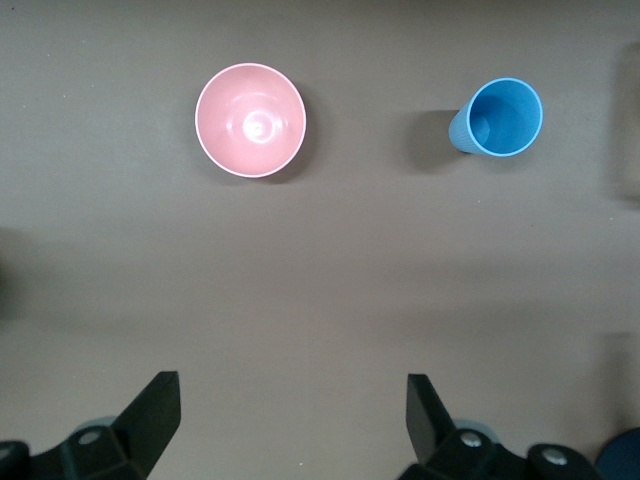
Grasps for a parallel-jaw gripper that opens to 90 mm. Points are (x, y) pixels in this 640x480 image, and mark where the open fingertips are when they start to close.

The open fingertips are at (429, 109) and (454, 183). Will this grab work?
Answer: No

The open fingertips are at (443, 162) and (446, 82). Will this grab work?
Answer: No

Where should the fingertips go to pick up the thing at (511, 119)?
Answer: [[480, 84], [505, 159]]

